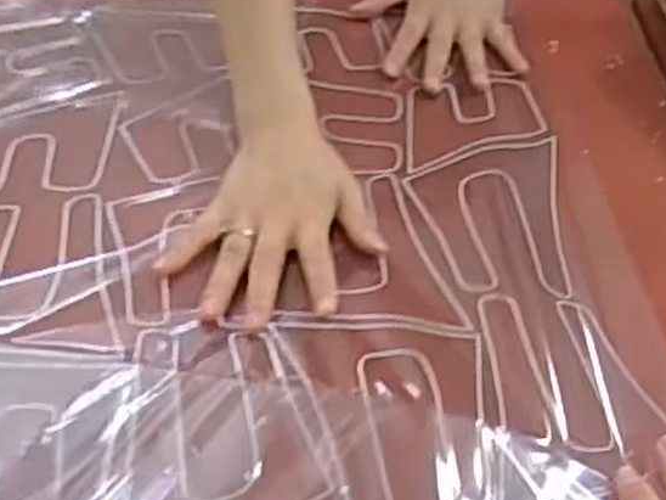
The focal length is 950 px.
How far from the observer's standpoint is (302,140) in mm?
640

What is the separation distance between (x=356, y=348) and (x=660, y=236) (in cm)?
25.0

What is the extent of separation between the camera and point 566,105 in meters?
0.737

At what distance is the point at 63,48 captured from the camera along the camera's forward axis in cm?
78.1

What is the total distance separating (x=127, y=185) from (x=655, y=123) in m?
0.393

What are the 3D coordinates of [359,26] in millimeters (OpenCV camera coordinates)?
(25, -184, 807)

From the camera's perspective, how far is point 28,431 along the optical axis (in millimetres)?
513

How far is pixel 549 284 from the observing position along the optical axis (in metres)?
0.577

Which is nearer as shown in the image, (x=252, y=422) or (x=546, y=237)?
(x=252, y=422)

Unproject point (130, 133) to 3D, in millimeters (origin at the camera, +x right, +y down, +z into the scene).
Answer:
(-138, -80, 706)

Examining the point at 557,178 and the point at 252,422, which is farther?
the point at 557,178

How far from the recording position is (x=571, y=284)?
0.574m

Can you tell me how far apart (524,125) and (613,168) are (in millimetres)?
73

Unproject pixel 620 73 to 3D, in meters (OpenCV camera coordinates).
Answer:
(0.234, -0.143, 0.756)

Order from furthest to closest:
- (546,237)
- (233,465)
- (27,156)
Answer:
(27,156) > (546,237) > (233,465)

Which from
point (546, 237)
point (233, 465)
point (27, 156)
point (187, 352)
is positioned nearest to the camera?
point (233, 465)

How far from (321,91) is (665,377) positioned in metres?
0.360

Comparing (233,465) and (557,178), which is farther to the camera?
(557,178)

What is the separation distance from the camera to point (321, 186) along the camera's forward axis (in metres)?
0.623

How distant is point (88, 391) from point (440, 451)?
19.2cm

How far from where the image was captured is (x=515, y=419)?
494 millimetres

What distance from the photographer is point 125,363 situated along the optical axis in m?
0.536

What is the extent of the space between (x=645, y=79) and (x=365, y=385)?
0.403m
